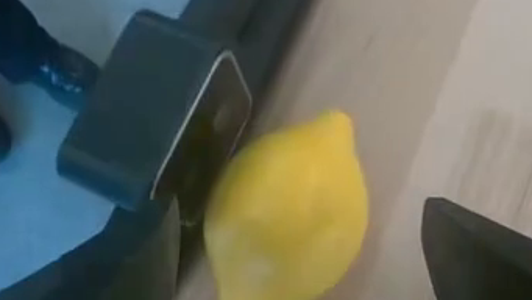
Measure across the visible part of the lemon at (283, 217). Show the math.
True size ≈ 4.6 cm
Endpoints: (204, 238), (368, 196)
Size in the image = √((368 − 204)² + (238 − 196)²) = 169 px
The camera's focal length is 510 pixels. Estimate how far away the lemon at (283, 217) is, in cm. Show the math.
Distance from the camera = focal length × true size / size in the image = 510 × 4.6 / 169 = 13.9 cm
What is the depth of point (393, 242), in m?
0.157
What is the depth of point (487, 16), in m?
0.172
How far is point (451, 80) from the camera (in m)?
0.168
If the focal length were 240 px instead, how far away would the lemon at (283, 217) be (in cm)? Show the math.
Distance from the camera = focal length × true size / size in the image = 240 × 4.6 / 169 = 6.5 cm
